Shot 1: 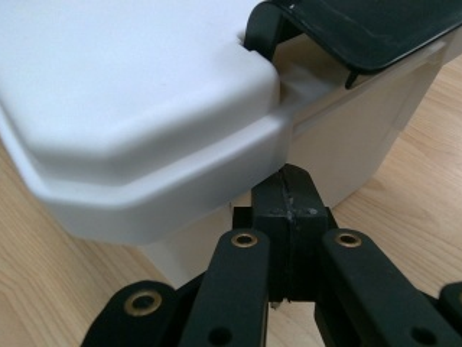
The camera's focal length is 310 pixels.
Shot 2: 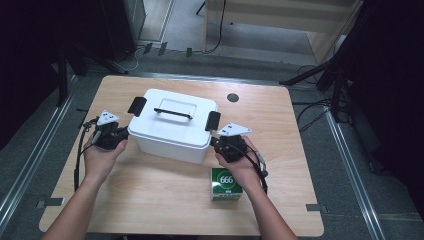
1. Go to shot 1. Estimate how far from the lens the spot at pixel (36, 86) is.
Roughly 8.3 centimeters from the viewpoint.
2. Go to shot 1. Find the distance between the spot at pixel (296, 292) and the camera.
Roughly 7.8 centimeters.
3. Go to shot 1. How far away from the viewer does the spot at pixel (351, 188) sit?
I'd say 20.2 centimeters.
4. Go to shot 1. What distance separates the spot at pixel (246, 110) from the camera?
Maybe 8.2 centimeters.
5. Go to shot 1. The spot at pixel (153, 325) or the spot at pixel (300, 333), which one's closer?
The spot at pixel (153, 325).
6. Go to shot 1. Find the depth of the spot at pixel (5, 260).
20.4 centimeters from the camera.
